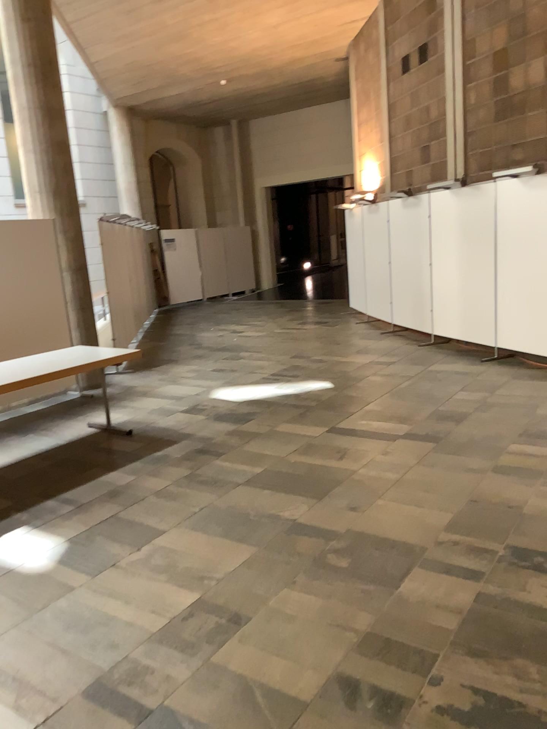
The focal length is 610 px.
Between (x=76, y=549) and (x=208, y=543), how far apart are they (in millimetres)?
711

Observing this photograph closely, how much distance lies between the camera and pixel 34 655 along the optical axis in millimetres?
2416

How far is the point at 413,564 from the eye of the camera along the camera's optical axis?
2852 mm

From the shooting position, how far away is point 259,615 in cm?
255

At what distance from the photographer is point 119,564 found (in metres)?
3.07

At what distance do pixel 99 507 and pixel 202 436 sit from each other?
133 centimetres

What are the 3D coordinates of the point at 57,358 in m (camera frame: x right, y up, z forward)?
(-1.70, -0.02, 4.77)

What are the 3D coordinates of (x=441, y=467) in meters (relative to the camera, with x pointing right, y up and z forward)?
(1.10, -0.72, 3.94)

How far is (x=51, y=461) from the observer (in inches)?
181

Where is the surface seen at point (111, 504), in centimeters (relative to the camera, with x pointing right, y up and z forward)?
(-101, -92, 379)

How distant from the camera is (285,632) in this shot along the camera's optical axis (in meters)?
2.43

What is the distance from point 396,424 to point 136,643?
2.92 meters

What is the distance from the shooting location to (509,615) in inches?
95.7

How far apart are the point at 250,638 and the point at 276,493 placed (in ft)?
4.58

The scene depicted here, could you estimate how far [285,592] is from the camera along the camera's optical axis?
2.70 m

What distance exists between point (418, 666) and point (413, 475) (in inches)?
69.1

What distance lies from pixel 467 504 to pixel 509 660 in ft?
4.21

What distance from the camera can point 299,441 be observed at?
15.3 ft
